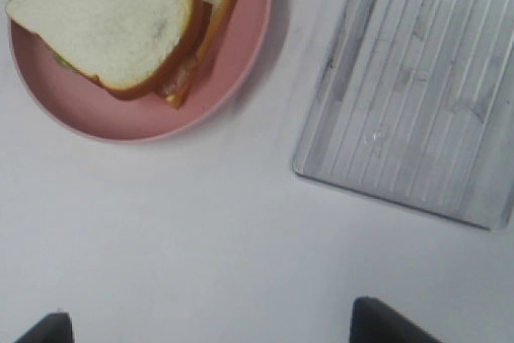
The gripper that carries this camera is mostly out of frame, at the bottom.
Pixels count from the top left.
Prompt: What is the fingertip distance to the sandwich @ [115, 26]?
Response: 28.8 centimeters

